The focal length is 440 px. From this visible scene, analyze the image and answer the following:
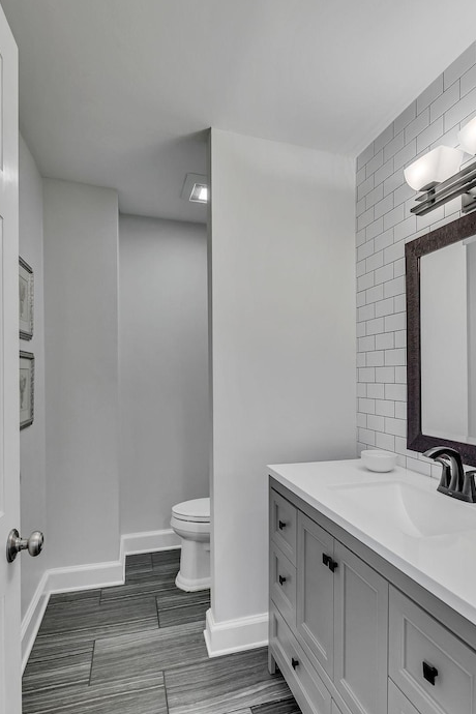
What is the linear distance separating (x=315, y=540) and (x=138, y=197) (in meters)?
2.45

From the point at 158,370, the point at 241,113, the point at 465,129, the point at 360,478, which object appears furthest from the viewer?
the point at 158,370

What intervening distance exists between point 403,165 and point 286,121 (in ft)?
1.90

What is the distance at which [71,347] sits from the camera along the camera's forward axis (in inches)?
109

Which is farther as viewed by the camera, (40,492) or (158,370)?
(158,370)

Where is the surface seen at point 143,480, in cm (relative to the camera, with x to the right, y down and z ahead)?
(-69, 92, 328)

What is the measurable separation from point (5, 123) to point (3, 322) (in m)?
0.46

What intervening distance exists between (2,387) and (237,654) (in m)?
1.77

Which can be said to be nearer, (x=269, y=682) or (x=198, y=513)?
(x=269, y=682)

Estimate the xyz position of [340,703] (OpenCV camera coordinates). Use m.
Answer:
(0.31, 1.02, 1.26)

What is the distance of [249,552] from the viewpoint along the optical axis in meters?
2.13

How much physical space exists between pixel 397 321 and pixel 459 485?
809mm

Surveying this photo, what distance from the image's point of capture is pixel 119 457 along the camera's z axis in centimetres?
303

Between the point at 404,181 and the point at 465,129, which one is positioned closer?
the point at 465,129

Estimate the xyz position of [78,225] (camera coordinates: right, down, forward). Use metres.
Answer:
(-0.97, -0.81, 2.78)

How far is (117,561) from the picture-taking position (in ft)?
9.18

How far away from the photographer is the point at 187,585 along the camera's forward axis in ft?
8.75

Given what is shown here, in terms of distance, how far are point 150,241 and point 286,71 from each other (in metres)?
1.83

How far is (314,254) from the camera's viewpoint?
7.47ft

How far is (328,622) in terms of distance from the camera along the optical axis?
1.35 metres

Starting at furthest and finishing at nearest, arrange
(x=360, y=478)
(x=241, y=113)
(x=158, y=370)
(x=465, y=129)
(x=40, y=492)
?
(x=158, y=370) > (x=40, y=492) > (x=241, y=113) > (x=360, y=478) > (x=465, y=129)

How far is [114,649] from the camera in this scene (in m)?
2.13

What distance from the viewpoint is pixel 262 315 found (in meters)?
2.18
